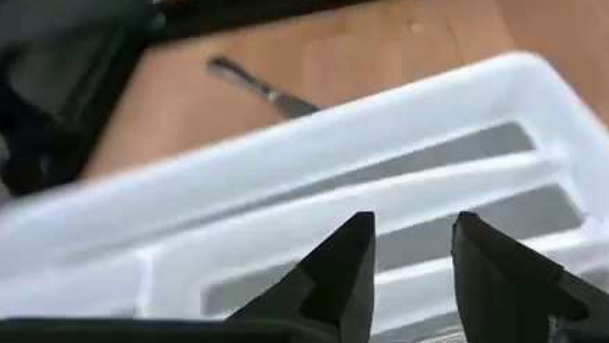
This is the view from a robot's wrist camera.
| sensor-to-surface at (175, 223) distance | 34 cm |
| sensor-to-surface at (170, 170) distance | 32 cm |
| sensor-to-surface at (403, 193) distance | 27 cm |
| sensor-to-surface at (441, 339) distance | 23 cm |
